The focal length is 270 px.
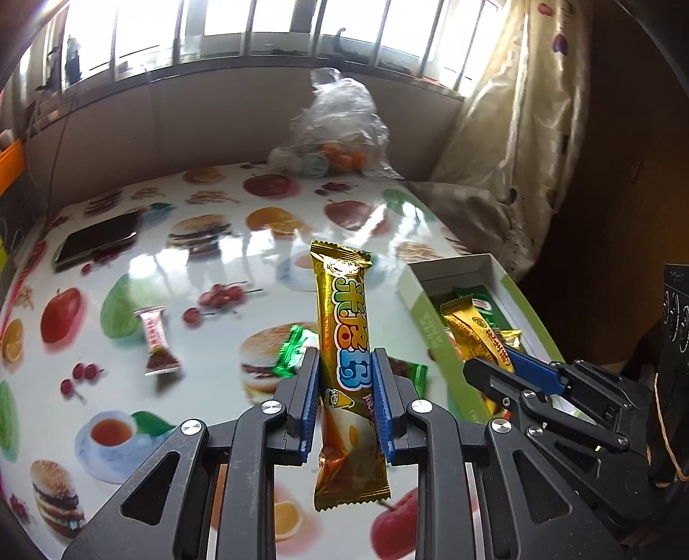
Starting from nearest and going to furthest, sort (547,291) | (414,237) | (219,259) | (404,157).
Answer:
(219,259)
(414,237)
(404,157)
(547,291)

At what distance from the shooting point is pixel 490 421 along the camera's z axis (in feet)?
0.213

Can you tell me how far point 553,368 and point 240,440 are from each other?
0.556ft

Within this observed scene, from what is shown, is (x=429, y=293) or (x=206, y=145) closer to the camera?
(x=429, y=293)

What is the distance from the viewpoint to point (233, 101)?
0.384 metres

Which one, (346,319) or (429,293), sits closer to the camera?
(346,319)

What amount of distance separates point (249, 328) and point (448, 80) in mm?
790

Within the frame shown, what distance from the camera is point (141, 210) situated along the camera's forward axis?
1.046 feet

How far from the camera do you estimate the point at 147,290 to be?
0.233 m

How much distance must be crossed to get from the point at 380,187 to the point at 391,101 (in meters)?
0.268

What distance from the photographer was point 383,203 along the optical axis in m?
0.421

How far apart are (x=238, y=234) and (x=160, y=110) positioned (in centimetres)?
34.4

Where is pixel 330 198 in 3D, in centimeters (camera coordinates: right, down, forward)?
(-2.0, -14.5, 40.6)

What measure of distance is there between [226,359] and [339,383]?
0.146 m

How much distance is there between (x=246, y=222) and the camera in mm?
332

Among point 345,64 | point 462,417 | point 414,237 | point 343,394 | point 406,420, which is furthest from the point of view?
point 345,64

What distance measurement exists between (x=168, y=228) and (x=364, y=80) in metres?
0.494

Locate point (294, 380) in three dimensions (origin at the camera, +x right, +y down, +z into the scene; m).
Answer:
(-0.018, 0.035, 0.096)

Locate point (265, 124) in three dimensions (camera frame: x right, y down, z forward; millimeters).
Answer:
(-155, -333, 443)

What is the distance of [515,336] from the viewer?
0.817 ft

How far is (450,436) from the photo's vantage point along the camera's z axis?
6.2cm

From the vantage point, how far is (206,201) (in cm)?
35.3

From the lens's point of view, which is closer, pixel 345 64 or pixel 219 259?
pixel 219 259
